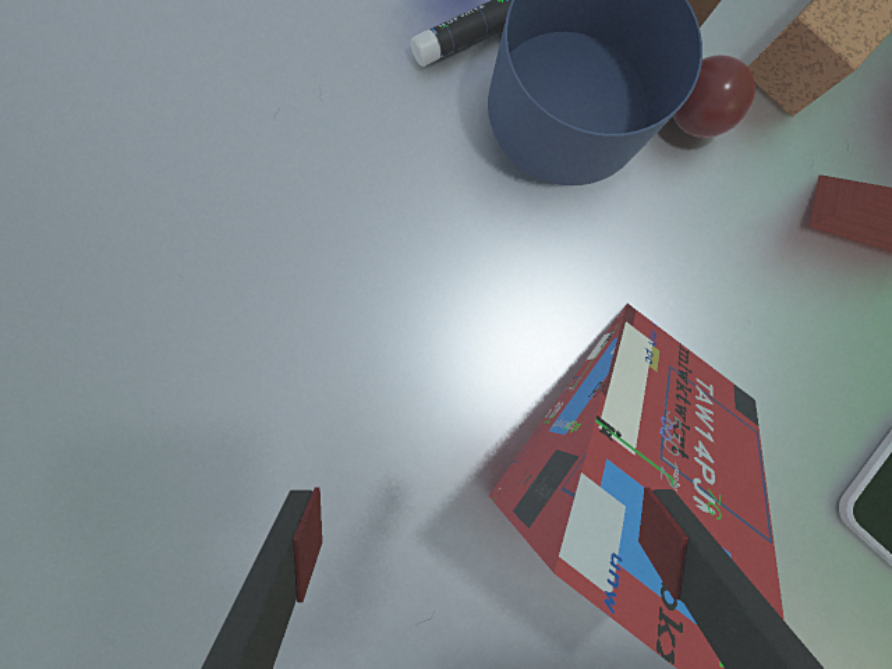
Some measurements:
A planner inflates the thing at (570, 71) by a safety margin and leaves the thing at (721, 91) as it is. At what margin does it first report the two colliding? 6 millimetres
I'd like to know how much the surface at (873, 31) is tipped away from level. 0 degrees
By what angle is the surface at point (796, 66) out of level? 90 degrees
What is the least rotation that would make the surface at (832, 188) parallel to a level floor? 90 degrees
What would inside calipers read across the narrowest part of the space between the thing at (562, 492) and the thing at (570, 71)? 68 millimetres
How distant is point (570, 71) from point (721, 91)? 79 millimetres
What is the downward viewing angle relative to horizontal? 82 degrees
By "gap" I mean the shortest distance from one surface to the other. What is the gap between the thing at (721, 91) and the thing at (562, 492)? 96 millimetres
